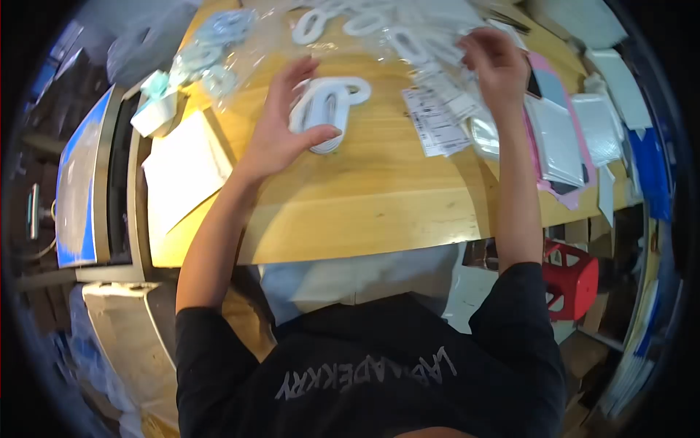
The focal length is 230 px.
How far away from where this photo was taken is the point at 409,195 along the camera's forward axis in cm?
32.7

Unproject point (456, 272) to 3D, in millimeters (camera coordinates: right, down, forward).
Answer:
(560, 264, 1051)

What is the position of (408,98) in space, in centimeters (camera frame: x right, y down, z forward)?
(10.3, -20.8, 33.2)

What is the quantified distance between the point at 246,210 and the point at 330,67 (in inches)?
11.50

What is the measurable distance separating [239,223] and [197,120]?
233 mm

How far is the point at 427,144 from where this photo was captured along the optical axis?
332 millimetres

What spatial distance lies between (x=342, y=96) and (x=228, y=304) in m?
0.758

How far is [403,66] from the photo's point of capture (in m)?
0.331

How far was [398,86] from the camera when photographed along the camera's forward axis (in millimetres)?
334

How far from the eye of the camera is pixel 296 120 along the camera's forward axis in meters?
0.317

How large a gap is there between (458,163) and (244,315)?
79.2 centimetres

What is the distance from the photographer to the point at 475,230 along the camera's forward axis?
33.3cm

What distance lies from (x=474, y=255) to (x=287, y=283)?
53.4cm

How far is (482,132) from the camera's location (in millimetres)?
317

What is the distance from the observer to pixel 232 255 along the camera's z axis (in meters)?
0.304

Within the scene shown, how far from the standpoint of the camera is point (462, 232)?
333 mm

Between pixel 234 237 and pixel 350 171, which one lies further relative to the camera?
pixel 350 171

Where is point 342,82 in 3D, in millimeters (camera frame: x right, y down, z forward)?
(-10, -225, 313)

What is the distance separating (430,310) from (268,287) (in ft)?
1.216
